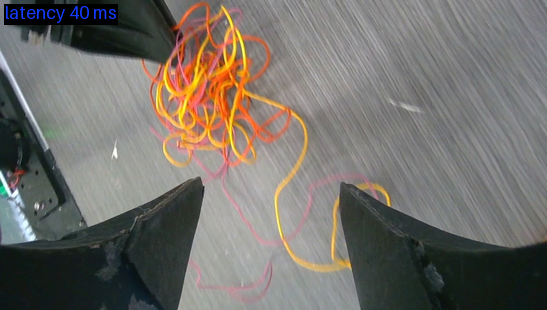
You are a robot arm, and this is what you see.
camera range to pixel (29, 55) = 13.3 in
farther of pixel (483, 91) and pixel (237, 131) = pixel (237, 131)
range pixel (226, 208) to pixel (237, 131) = 2.9 in
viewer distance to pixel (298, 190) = 9.3 in
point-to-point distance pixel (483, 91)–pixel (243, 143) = 7.1 in
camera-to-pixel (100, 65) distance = 11.7 in
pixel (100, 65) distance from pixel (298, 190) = 9.9 in
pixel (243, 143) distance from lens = 9.8 in
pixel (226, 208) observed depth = 10.4 in
